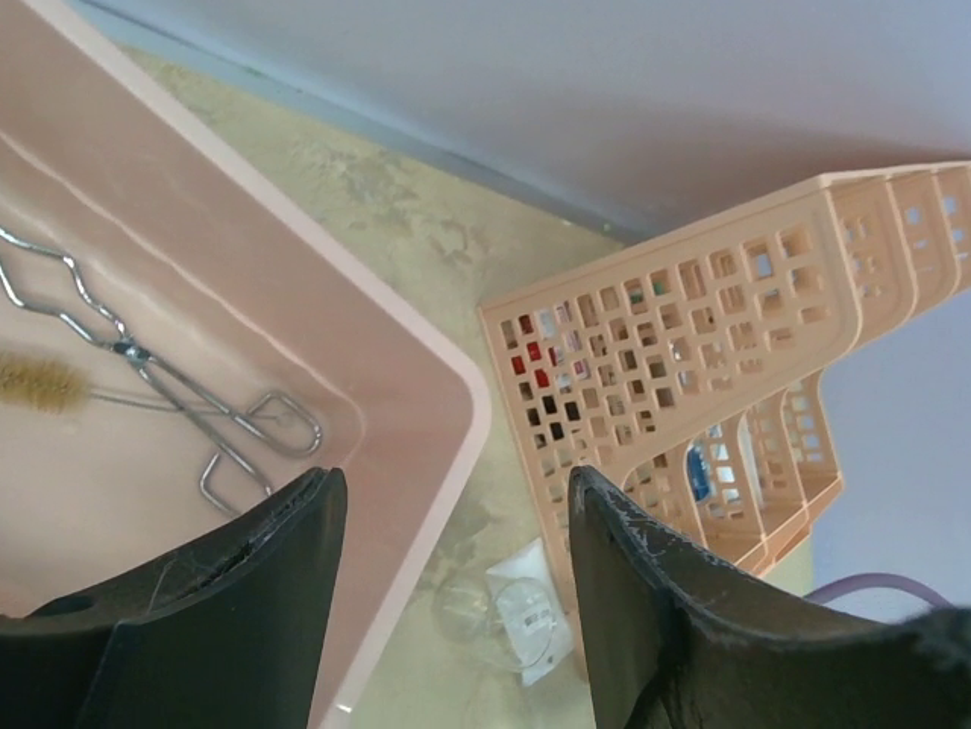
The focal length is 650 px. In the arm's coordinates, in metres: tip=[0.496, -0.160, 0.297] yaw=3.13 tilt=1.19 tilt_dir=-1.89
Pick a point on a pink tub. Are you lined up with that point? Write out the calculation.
Pink tub: pixel (3, 501)
Going straight down, the gripper lands at: (175, 512)
Error right in the picture ≈ -0.079 m
Error up in the picture ≈ 0.003 m
Picture right, in the arm's axes = (cos(yaw), sin(yaw)) = (cos(3.13), sin(3.13)) = (-1.000, 0.012)
Picture up, in the arm's axes = (-sin(yaw), cos(yaw)) = (-0.012, -1.000)
Move = error right × picture right + error up × picture up = -0.079 × (-1.000, 0.012) + 0.003 × (-0.012, -1.000) = (0.079, -0.004) m
Target = tip + move = (0.496, -0.160) + (0.079, -0.004) = (0.575, -0.164) m
Length of the move = √(0.079² + (-0.004)²) = 0.079 m
Lined up (within 0.02 m)? 0.079 ≥ 0.02, so no
